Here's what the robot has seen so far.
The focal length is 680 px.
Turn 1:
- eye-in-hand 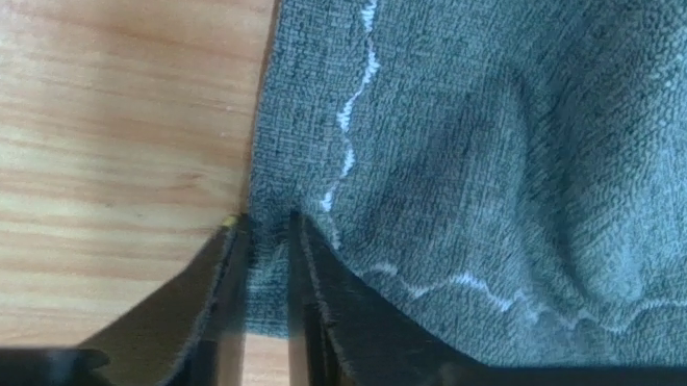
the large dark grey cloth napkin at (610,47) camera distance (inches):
5.9
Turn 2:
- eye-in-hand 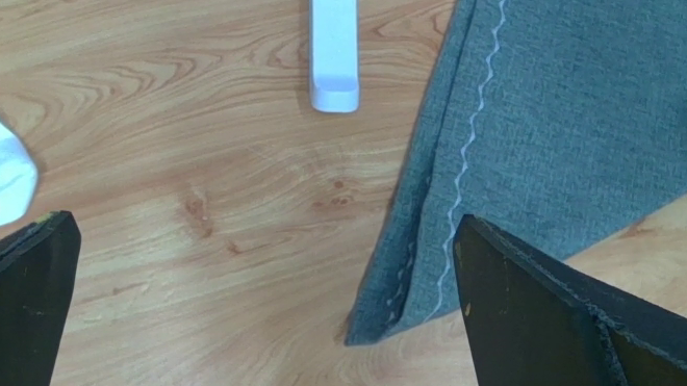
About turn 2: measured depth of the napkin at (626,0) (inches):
19.2
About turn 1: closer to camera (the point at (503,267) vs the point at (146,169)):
point at (146,169)
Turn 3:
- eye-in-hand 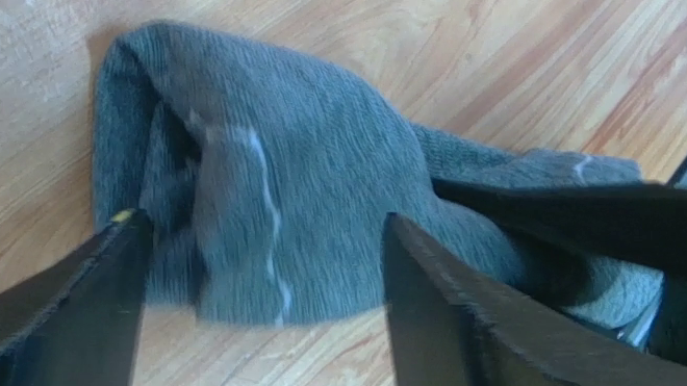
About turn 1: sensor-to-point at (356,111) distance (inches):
5.6
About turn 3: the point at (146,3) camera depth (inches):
6.5
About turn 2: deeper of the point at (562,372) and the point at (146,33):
point at (146,33)
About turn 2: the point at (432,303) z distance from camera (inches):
16.9
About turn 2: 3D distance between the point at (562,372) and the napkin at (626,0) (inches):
17.7
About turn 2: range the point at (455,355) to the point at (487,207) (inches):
3.7
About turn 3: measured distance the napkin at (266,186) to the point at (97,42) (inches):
2.2
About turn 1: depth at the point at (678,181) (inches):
6.8
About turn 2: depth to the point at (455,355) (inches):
17.0
